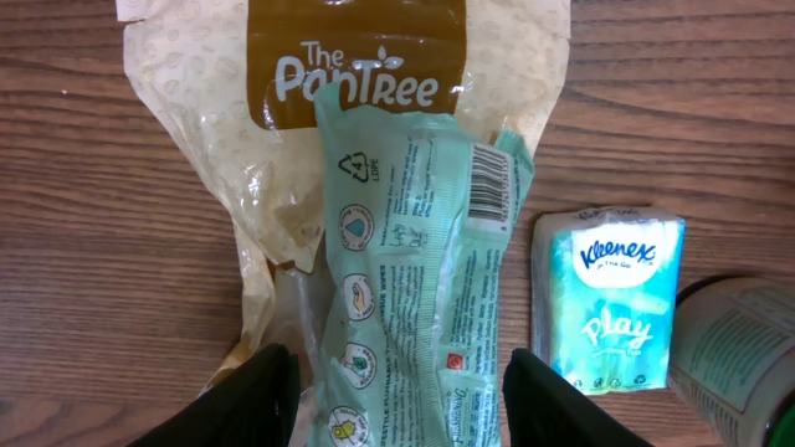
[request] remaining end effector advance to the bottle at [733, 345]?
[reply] 45 millimeters.
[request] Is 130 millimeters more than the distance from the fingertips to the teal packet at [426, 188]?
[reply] Yep.
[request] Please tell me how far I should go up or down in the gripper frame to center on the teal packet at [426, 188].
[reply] Up: 27 millimeters.
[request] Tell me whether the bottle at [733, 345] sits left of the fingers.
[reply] Nope.
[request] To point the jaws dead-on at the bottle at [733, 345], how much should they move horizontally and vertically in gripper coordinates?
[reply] Right: 127 millimeters, then down: 35 millimeters.
